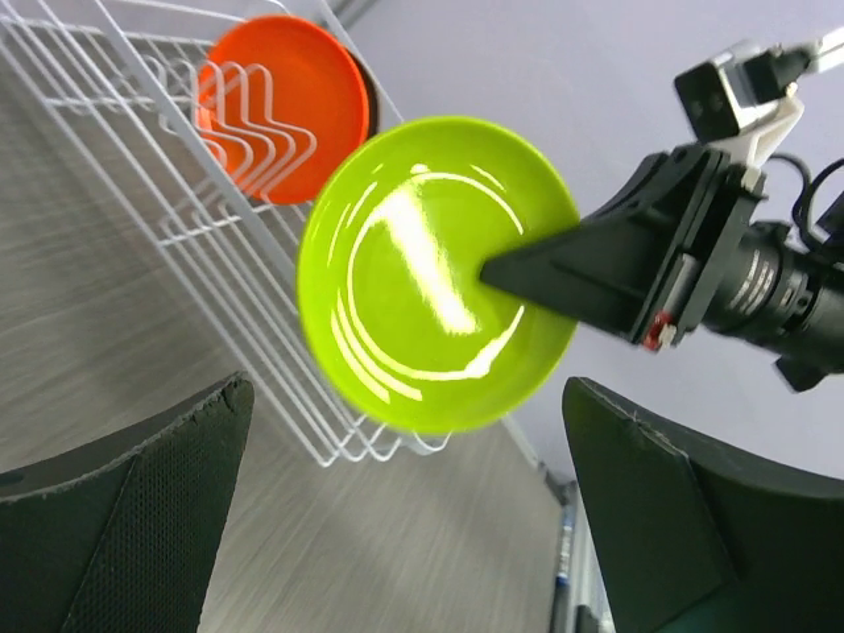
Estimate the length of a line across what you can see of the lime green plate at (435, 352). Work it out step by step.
Real size: about 14.2 cm
Edges: (432, 433), (440, 118)
Size in pixels = sqrt((440 - 432)^2 + (433 - 118)^2) = 315 px
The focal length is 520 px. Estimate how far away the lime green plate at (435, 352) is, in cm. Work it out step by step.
Depth = focal length * real size / size in pixels = 520 * 14.2 / 315 = 23.4 cm
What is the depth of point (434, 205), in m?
0.244
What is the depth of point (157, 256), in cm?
36.4
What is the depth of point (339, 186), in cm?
21.9
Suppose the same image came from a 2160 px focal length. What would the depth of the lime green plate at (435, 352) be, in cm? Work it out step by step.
Depth = focal length * real size / size in pixels = 2160 * 14.2 / 315 = 97.4 cm
